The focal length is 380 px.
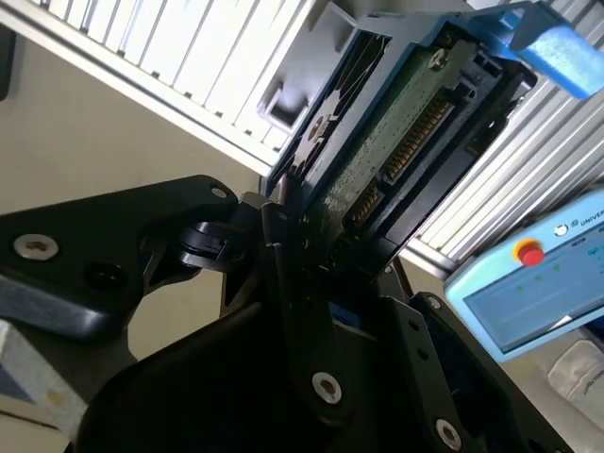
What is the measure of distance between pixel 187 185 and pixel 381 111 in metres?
0.064

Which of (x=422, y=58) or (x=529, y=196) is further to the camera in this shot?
(x=529, y=196)

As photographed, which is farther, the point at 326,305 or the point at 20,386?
the point at 326,305

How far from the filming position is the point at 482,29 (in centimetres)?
9.2

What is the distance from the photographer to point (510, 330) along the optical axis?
1.907ft

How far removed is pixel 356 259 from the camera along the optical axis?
0.112 m

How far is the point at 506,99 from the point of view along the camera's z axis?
0.297 feet

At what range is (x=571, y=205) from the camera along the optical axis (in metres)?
0.476

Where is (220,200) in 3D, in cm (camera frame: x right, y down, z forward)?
(-2.3, -0.7, 10.9)

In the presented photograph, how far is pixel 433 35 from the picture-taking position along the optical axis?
10.4 centimetres

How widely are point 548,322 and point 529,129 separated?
314 mm

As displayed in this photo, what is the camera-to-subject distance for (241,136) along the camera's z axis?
0.459 meters

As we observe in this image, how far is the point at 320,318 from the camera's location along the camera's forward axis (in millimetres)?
85

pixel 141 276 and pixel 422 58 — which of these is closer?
pixel 141 276

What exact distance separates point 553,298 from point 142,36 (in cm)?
65.1

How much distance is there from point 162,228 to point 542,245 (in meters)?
0.540

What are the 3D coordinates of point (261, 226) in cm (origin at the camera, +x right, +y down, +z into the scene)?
(-1.2, 0.1, 11.7)
